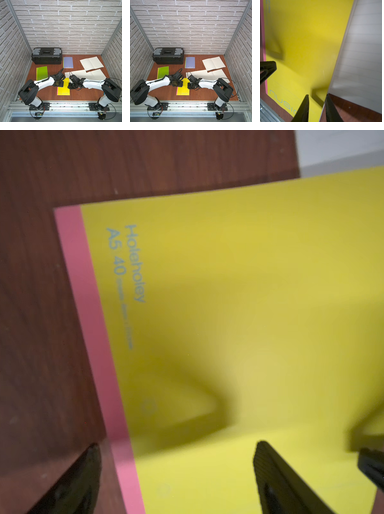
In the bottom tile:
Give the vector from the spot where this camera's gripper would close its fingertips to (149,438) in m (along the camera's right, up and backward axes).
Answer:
(-0.017, -0.004, -0.014)

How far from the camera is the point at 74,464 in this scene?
0.074 metres

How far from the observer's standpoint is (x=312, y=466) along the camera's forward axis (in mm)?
128

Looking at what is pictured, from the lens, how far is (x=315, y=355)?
0.110 meters

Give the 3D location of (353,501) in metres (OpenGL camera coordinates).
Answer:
(0.107, -0.111, -0.146)

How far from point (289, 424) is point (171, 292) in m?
0.094

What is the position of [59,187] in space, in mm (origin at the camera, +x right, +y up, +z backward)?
(-50, 47, -79)

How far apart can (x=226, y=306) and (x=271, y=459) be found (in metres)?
0.058

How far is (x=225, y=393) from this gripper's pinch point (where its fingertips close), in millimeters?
32

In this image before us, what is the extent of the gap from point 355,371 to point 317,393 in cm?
2.2

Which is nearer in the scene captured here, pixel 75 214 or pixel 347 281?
pixel 75 214

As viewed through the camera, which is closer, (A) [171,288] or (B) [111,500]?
(A) [171,288]

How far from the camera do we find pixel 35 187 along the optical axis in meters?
0.078

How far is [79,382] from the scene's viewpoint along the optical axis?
0.096m

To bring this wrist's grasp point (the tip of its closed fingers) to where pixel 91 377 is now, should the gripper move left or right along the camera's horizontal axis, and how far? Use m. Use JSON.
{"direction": "left", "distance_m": 0.042}

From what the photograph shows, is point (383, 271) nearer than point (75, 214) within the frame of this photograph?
No

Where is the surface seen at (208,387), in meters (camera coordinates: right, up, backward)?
(0.008, -0.031, -0.108)

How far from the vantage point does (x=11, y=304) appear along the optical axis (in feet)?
0.276

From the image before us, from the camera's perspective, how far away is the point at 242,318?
3.92 inches

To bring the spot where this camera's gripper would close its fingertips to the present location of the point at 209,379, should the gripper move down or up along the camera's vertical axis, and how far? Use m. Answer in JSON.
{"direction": "up", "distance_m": 0.025}

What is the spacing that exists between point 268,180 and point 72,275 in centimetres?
8.8

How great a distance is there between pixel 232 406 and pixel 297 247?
0.253 ft

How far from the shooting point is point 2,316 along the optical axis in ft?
0.277

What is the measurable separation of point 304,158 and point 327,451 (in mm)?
141

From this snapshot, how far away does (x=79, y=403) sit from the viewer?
0.323 ft
